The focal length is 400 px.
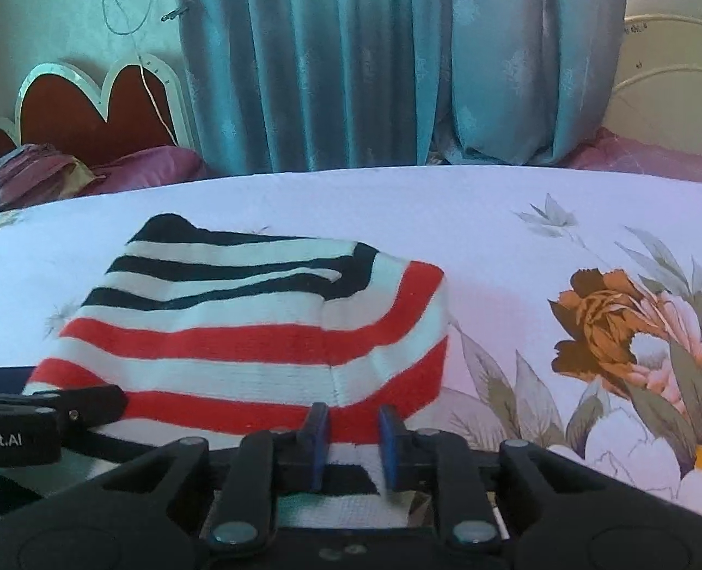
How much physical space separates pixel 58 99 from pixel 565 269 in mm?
1976

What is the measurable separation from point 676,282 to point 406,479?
0.870 feet

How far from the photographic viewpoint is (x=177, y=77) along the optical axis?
128.4 centimetres

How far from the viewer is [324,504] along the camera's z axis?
11.9 cm

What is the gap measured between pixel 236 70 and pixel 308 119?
0.31m

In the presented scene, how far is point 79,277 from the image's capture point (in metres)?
0.32

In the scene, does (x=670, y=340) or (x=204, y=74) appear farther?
(x=204, y=74)

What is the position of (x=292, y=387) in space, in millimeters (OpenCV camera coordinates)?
(-24, 42, 163)

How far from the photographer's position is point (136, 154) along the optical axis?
1.44 meters

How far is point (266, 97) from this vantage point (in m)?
1.25

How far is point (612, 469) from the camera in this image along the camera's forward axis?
0.14 meters

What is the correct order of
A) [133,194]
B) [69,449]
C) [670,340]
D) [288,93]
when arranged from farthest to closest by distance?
[288,93], [133,194], [670,340], [69,449]

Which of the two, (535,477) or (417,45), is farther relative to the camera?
(417,45)

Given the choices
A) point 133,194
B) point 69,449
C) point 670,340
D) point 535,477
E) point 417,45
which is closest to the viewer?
point 535,477

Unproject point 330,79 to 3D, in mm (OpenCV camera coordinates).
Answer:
(-70, -687, 1222)

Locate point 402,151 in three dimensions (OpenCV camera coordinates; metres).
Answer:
(0.177, -0.470, 1.358)

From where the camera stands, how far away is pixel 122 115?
1.36 meters

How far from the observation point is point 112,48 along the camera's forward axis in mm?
1223

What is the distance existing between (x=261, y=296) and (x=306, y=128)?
4.074 feet

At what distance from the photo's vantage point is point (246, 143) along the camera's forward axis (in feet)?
4.48

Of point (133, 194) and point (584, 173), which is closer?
point (584, 173)

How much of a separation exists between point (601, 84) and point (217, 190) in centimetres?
122.5

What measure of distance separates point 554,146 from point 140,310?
1.29 metres
